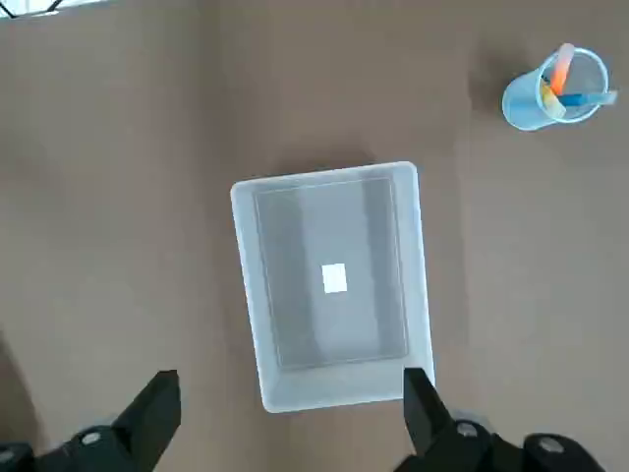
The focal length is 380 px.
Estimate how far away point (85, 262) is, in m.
0.602
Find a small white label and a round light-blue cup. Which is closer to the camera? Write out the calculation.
Small white label: at (335, 282), depth ≈ 60.2 cm
Round light-blue cup: at (525, 112), depth ≈ 51.8 cm
Depths: 51.8 < 60.2
Closer: round light-blue cup
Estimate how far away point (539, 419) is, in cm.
62.8
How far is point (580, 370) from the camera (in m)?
0.616
